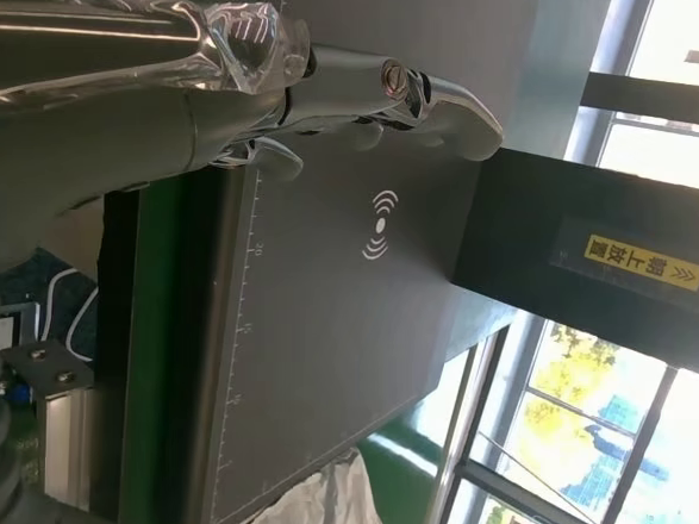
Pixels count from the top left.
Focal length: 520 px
The picture puts the point at (220, 304) at a depth of 27 cm.
How much farther the point at (623, 232) is than the point at (207, 403) from the camera: 12 cm.
As the crow flies, the point at (220, 304) to the point at (207, 403) is 6 cm.
From the lens, the point at (663, 228) is about 39 cm away.
The distance from the camera to the point at (644, 253) is 40 cm.
Comparing how far the point at (568, 179) and the point at (698, 218) are from the camera, the farther is the point at (568, 179).
